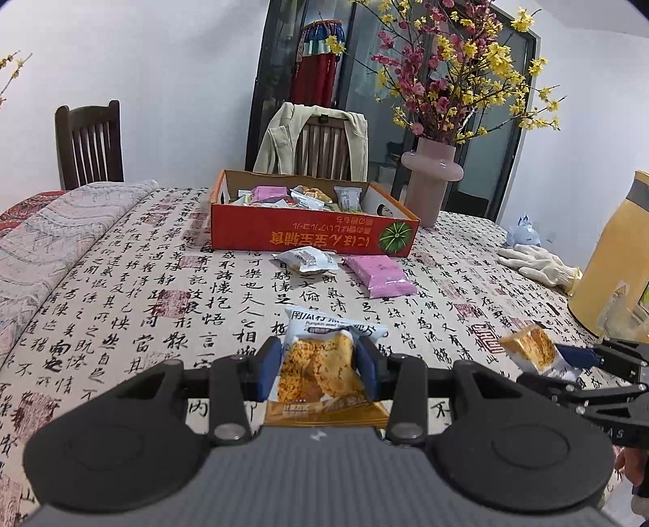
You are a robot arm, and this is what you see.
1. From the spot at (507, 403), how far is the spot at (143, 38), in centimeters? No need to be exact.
180 centimeters
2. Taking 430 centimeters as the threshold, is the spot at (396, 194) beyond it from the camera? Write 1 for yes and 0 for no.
0
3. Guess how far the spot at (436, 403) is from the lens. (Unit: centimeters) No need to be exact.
24 centimeters
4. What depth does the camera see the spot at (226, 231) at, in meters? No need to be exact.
0.40 meters
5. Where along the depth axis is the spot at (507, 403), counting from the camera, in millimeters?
61 millimeters
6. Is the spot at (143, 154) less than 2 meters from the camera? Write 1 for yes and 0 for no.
1
